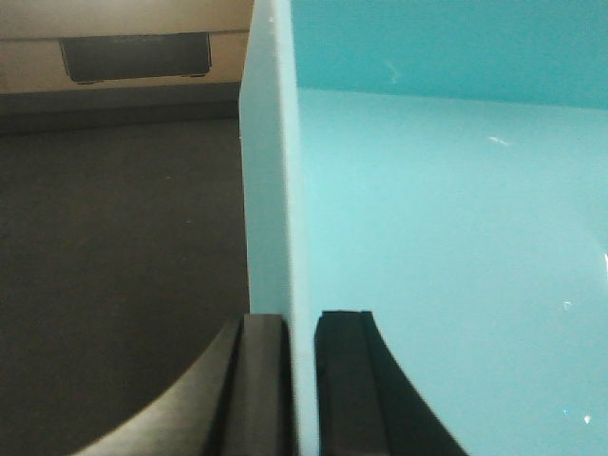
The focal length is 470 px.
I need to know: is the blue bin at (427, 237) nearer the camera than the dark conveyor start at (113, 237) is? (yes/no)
yes
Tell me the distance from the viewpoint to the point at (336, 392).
8.1 cm
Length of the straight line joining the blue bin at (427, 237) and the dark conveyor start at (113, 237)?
56.2 cm
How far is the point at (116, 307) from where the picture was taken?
58.6 cm
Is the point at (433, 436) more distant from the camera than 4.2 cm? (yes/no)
yes
